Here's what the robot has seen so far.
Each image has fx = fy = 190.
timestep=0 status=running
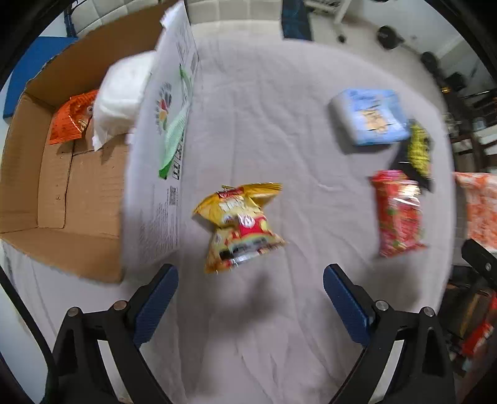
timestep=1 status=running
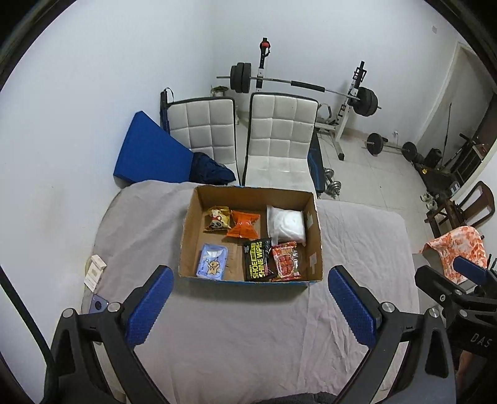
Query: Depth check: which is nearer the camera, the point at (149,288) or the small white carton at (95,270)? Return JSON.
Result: {"answer": "point at (149,288)"}
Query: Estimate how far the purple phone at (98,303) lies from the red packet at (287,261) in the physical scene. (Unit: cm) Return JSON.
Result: {"answer_cm": 57.6}
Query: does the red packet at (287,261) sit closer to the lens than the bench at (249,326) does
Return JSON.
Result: {"answer": false}
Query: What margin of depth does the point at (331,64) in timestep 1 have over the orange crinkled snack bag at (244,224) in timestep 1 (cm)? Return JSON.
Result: {"answer_cm": 89.2}
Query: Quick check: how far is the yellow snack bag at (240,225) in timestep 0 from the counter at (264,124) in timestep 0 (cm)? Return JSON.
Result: {"answer_cm": 11.4}
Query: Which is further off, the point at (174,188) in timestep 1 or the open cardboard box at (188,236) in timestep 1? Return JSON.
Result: {"answer": "point at (174,188) in timestep 1"}
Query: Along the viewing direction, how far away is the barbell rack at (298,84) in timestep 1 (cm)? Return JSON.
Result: {"answer_cm": 144.6}
